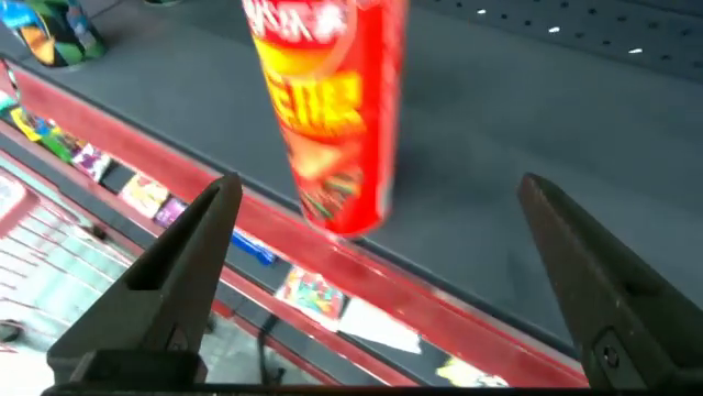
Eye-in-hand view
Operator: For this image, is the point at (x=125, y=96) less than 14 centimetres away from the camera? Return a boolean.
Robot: false
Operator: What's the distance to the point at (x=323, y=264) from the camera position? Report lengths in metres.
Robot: Depth: 0.262 metres.
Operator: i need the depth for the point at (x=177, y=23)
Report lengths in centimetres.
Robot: That's 41.4 centimetres.
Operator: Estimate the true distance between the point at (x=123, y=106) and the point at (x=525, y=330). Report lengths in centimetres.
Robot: roughly 37.7 centimetres
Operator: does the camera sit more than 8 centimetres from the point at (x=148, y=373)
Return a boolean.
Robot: false
